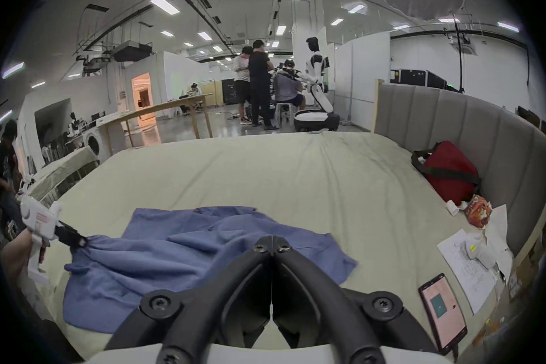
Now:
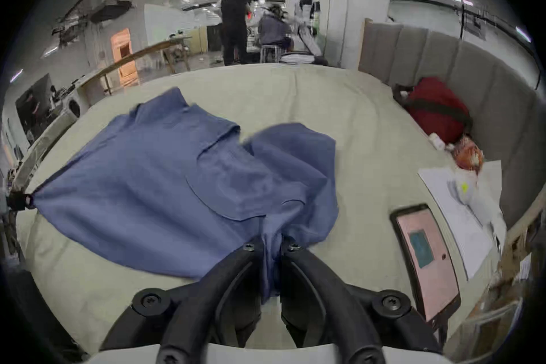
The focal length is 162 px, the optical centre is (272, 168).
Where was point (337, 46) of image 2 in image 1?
[346, 99]
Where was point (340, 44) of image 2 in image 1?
[349, 97]
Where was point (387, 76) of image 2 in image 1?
[403, 138]
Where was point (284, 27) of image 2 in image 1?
[297, 85]
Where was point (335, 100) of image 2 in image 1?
[368, 185]
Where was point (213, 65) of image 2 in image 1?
[230, 121]
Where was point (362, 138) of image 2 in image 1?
[397, 228]
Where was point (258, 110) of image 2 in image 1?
[310, 208]
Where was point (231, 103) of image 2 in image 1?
[282, 196]
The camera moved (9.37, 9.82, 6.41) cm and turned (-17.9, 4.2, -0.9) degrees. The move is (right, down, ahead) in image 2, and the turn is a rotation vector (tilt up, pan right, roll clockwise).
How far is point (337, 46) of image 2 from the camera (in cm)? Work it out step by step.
In image 1: (346, 99)
Lens distortion: too large to triangulate
Depth ~ 244.9 cm
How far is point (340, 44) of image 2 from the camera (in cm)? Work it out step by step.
In image 1: (349, 97)
Lens distortion: too large to triangulate
Depth ~ 235.3 cm
